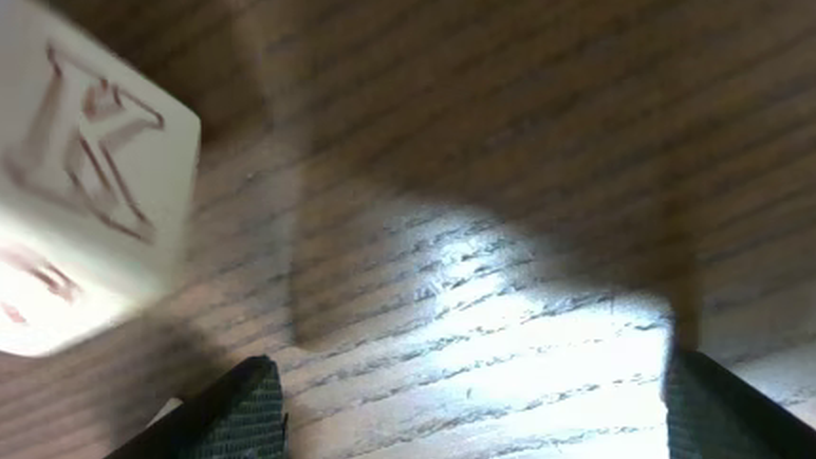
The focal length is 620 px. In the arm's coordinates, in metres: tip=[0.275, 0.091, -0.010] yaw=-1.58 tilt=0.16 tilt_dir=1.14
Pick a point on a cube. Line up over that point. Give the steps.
Cube: at (33, 146)
Spot straight below the gripper: (473, 373)
Gap right in the image ≈ -0.041 m
Gap up in the image ≈ 0.047 m
Image right, in the arm's axes = (cos(yaw), sin(yaw)) = (cos(-1.58), sin(-1.58)) = (-0.009, -1.000)
Image up, in the arm's axes = (-sin(yaw), cos(yaw)) = (1.000, -0.009)
Move = gap right × image right + gap up × image up = -0.041 × (-0.009, -1.000) + 0.047 × (1.000, -0.009) = (0.047, 0.041) m
Goal = tip + move = (0.275, 0.091) + (0.047, 0.041) = (0.322, 0.132) m
Distance to move = √(0.047² + 0.041²) = 0.062 m
Lined up before the move (within 0.02 m)? 0.062 ≥ 0.02, so no
